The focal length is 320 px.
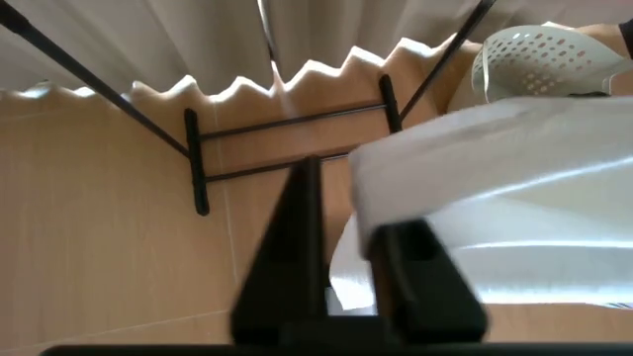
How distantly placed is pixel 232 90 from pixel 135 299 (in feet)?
2.713

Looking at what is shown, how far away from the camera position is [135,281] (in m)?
1.100

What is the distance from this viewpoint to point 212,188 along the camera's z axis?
1.180 meters

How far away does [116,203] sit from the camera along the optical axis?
116.8cm

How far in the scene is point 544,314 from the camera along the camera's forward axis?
109.3cm

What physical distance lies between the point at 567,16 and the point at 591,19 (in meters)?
0.138

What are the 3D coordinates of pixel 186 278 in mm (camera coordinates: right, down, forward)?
(-436, 344, 1107)

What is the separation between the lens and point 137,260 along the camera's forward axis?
1.118m

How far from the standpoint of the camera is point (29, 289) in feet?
3.550

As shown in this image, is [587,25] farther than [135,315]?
Yes

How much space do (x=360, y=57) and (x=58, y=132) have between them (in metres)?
1.211

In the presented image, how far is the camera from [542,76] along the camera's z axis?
3.694 feet

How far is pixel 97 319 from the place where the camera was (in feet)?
3.491

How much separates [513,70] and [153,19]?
1190 millimetres

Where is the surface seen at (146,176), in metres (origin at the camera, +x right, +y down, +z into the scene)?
(-0.618, -0.008, 1.194)

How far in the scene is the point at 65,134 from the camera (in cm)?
123.3

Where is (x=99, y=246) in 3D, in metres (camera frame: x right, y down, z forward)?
(-0.752, 0.240, 1.127)

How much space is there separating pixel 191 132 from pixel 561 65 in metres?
1.298

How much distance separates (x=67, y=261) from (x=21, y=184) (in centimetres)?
36.2
